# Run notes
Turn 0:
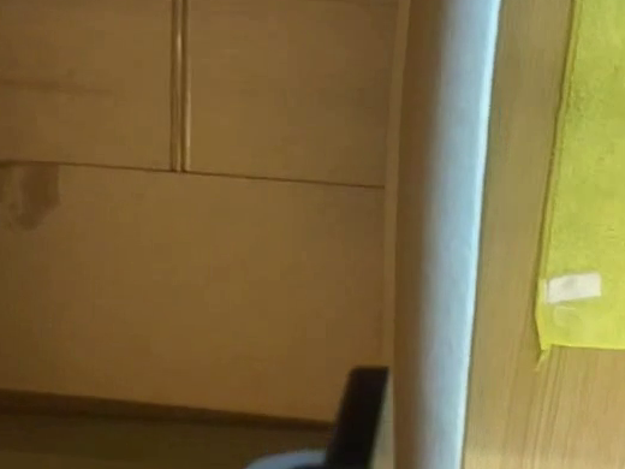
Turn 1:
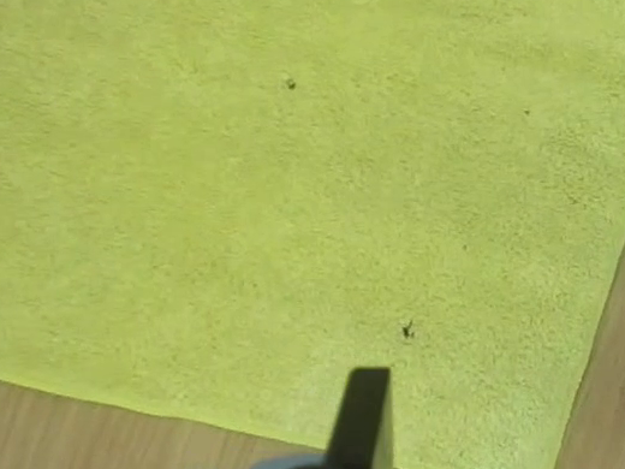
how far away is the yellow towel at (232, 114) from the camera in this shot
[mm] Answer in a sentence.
The range from the camera to the yellow towel at (232, 114) is 364 millimetres.
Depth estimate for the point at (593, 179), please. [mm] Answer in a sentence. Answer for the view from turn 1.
The camera sees the point at (593, 179) at a depth of 352 millimetres.
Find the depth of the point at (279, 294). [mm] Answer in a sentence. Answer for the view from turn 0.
The point at (279, 294) appears at a camera distance of 589 millimetres.
